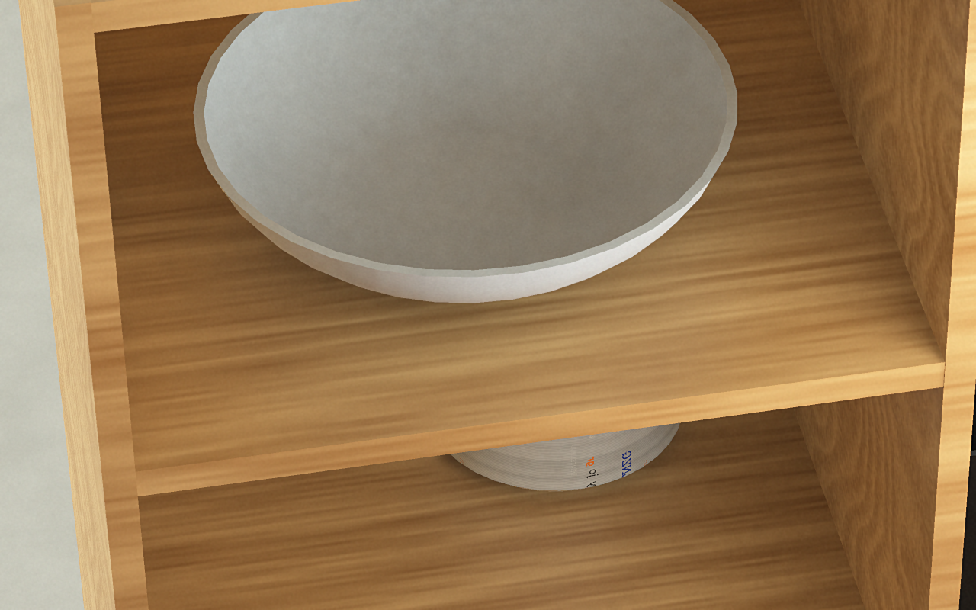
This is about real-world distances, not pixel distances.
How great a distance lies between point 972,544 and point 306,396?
621mm

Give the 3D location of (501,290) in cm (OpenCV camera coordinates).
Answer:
(0.4, -0.4, 117.4)

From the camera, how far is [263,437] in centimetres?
117.1

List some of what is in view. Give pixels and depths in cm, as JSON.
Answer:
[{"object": "bowl", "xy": [466, 137], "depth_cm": 126.4}]

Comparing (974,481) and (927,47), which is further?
(974,481)

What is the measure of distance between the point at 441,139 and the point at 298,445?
13.4cm

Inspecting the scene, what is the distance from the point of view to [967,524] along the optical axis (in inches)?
68.43

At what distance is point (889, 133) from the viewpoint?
4.004 feet

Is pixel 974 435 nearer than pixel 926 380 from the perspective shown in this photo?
No

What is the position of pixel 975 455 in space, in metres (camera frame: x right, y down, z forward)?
(0.193, 0.060, 1.709)

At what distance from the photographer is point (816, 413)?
1.375 metres

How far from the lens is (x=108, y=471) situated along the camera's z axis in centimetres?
115.9

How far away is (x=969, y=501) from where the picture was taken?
1.728m

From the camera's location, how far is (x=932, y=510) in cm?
122.8

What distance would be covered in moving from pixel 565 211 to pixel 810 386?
97 millimetres

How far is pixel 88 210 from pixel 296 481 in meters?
0.301

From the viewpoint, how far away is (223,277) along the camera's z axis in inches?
48.15

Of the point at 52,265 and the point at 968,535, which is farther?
the point at 968,535
